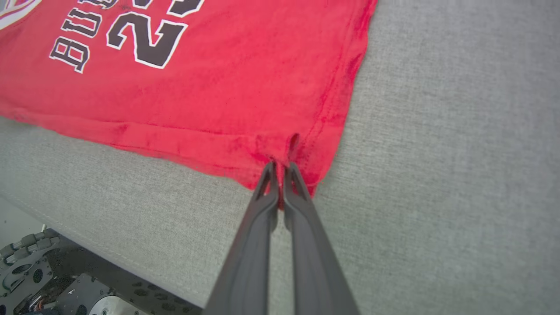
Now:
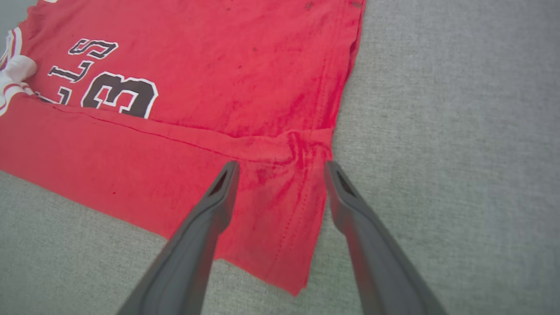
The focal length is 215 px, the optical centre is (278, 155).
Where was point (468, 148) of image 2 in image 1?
[484, 34]
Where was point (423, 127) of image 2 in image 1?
[447, 16]
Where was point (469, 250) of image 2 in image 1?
[483, 106]
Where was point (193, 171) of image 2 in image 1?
[244, 45]
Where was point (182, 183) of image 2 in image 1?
[233, 55]
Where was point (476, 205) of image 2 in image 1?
[490, 74]
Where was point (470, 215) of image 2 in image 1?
[485, 81]
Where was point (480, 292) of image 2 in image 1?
[492, 138]
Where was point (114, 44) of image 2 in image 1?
out of view
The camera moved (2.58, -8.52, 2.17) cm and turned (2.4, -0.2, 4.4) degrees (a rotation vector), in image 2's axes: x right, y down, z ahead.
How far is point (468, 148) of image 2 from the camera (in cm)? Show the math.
Same point in image 1: (484, 34)
Lens distortion: too large to triangulate
Depth: about 12.2 cm
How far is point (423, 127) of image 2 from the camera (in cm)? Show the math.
Same point in image 1: (447, 16)
Lens distortion: too large to triangulate
Depth: about 13.0 cm
